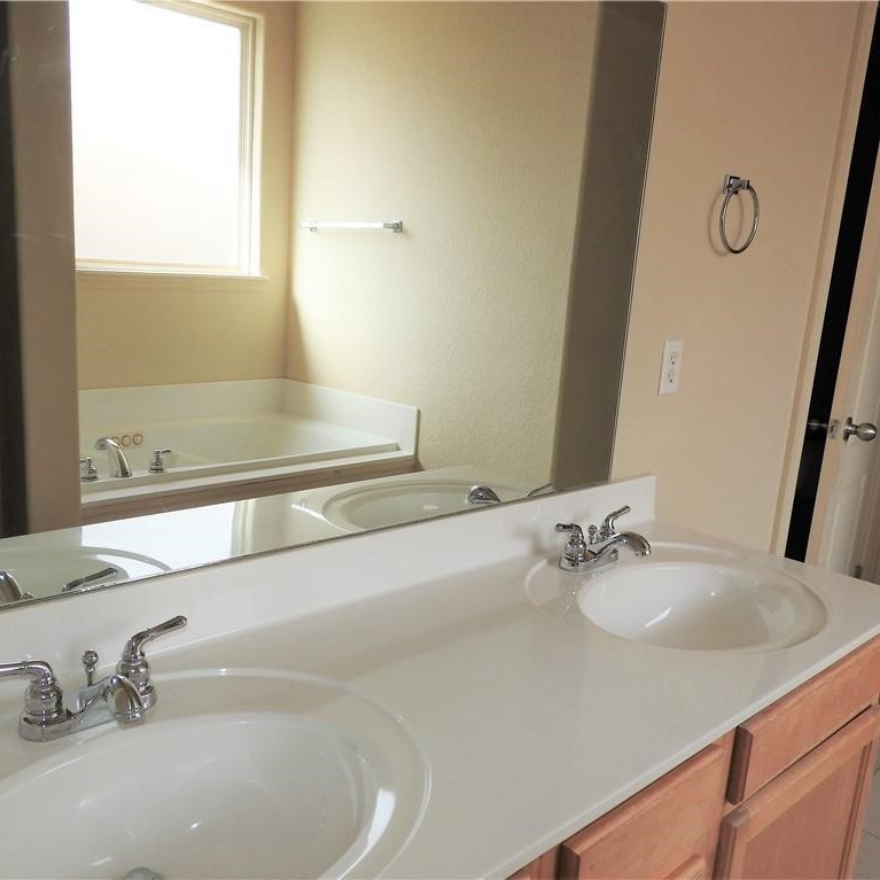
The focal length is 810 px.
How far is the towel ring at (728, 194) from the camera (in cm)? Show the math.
Endpoints: (744, 178), (733, 255)
True span ≈ 16.7 cm
Span in pixels = √((744 − 733)² + (255 − 178)²) = 78 px
Distance = focal length × true span / span in pixels = 810 × 16.7 / 78 = 173.4 cm
